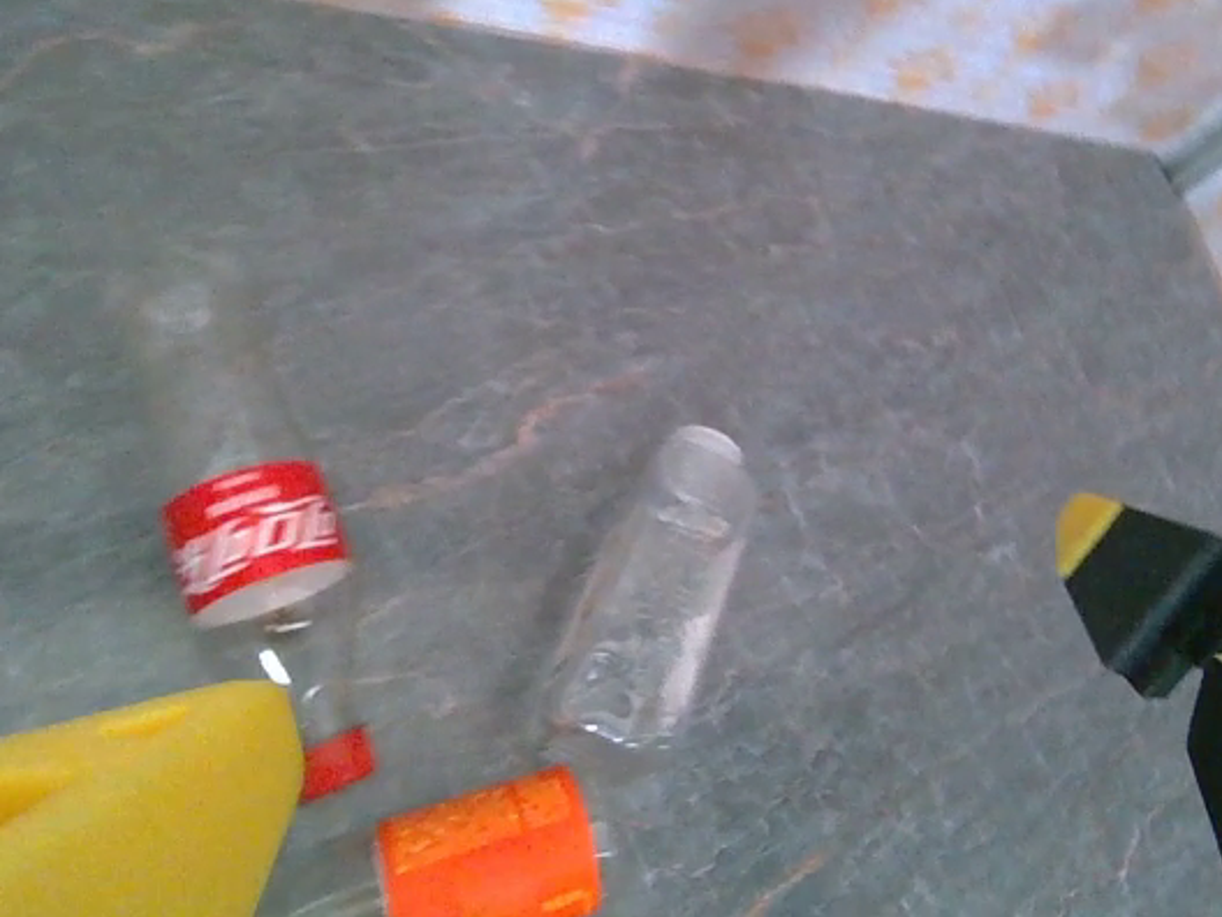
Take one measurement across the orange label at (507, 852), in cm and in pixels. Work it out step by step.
Physical size ≈ 7.5 cm
Endpoints: (383, 872), (591, 839)
Apparent size = √((591 - 383)² + (872 - 839)²) = 211 px
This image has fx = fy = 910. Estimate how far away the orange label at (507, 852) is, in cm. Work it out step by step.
Distance from the camera = focal length · physical size / apparent size = 910 · 7.5 / 211 = 32.3 cm
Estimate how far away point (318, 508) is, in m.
0.371
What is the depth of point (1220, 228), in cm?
88.1
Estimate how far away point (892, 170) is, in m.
0.704
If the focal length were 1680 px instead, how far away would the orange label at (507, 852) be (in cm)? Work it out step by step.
Distance from the camera = focal length · physical size / apparent size = 1680 · 7.5 / 211 = 59.7 cm
